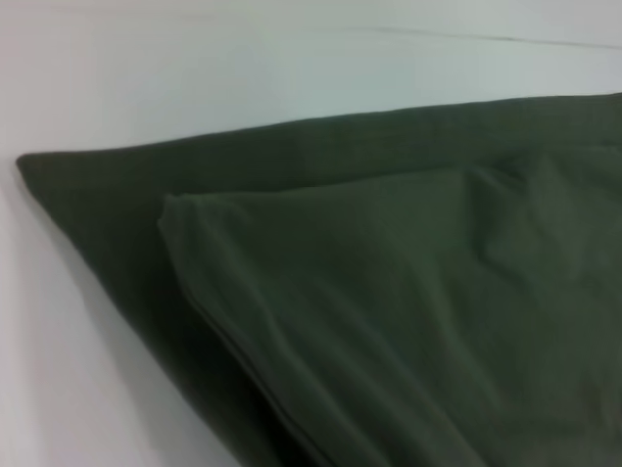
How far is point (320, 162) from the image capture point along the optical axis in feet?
1.158

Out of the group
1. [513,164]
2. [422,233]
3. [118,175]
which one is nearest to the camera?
[118,175]

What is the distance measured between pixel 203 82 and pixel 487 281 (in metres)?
0.197

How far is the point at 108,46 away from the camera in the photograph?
324 millimetres

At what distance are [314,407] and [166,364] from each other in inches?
2.53

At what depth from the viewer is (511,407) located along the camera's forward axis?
328mm

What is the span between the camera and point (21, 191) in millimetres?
263

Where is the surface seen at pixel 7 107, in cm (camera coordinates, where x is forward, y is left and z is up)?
(28.0, 13.5, 5.6)

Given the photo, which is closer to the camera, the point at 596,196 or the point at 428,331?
the point at 428,331

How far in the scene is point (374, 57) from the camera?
1.389 feet

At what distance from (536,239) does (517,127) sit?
0.100 m

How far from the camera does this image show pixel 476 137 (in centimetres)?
43.0

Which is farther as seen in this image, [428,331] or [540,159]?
[540,159]

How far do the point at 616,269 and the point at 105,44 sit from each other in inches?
13.64

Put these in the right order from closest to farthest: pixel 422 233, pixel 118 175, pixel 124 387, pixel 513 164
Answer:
pixel 124 387 → pixel 118 175 → pixel 422 233 → pixel 513 164

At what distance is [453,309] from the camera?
1.128 ft

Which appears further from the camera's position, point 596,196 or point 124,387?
point 596,196

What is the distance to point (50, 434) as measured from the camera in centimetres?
22.2

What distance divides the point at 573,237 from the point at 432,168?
0.363 feet

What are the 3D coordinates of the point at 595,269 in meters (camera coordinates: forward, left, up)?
(0.412, -0.186, -0.024)

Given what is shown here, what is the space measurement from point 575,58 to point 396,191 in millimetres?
293

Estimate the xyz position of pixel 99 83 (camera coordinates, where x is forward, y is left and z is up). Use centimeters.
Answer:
(31.0, 10.4, 7.4)

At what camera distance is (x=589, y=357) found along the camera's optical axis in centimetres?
36.8
